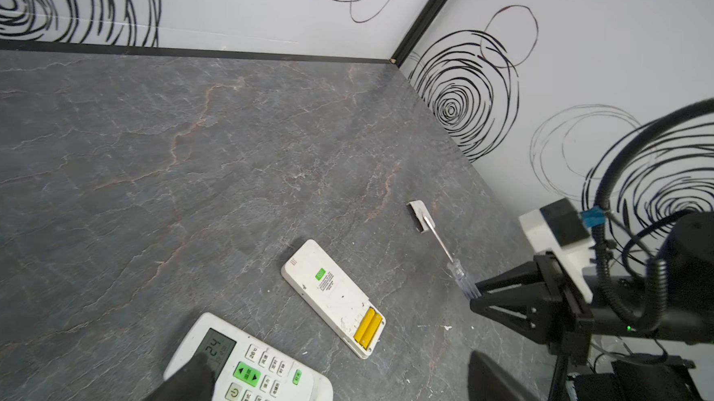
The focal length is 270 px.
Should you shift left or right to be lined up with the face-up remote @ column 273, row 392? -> left
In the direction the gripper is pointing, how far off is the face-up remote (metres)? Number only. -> 0.086
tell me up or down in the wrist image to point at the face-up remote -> down
